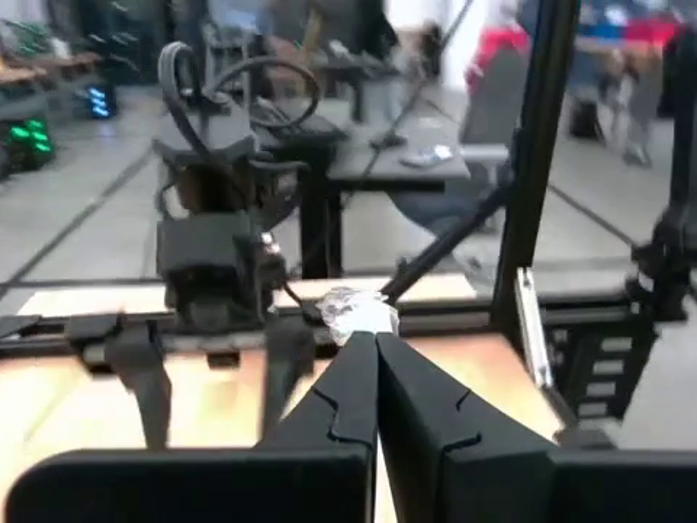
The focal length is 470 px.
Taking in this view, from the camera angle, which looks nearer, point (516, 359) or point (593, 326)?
point (516, 359)

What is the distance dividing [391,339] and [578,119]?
565.1 centimetres

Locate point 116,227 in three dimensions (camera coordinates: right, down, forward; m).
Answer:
(-1.578, -0.231, 3.125)

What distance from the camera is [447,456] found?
0.059m

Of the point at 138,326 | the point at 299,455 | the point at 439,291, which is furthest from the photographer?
the point at 439,291

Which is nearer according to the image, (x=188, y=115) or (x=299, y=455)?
(x=299, y=455)

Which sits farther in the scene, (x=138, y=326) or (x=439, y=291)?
(x=439, y=291)

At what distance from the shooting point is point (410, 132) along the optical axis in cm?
148.2

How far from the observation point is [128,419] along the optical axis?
53.2cm

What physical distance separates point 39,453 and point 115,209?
327.5 centimetres

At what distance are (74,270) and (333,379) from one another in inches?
115.97

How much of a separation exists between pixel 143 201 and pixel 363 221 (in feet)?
5.916

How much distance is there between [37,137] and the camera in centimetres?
423.9

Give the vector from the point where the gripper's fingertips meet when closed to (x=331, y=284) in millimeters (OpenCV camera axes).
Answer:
(-36, 19, 705)

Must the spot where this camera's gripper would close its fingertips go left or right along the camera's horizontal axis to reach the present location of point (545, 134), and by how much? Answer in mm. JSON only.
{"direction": "right", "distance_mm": 224}

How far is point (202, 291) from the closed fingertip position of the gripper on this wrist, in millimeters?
204

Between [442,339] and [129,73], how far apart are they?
5.866m

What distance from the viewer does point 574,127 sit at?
504.7cm

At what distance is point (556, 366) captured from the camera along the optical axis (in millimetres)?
728

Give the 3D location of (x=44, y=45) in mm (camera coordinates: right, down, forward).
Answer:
(-3026, -2143, 4522)

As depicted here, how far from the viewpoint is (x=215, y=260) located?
0.262 metres

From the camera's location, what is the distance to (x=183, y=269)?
26.1 centimetres

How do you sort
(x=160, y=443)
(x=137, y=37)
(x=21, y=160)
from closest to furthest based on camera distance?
(x=160, y=443)
(x=21, y=160)
(x=137, y=37)

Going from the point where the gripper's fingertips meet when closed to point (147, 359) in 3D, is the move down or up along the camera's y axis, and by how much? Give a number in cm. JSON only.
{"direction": "down", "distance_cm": 3.9}

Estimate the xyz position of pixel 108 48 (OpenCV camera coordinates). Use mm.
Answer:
(-2648, -2340, 5047)

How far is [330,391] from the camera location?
0.244 ft

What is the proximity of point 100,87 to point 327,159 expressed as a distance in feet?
17.043
